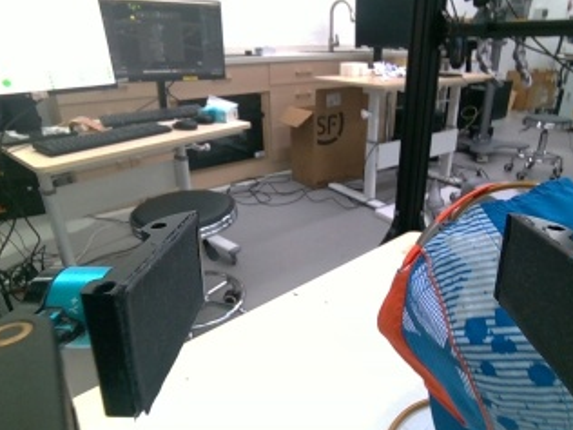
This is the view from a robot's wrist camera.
How far from the camera would you say the surface at (207,95) is in m? Return JSON.
=> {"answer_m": 2.58}
quick q: the surface at (196,173) under 4 metres from the cam? Return JSON.
=> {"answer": true}
Give me the depth of the surface at (17,169). In m, please. Return JSON.
=> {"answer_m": 2.35}
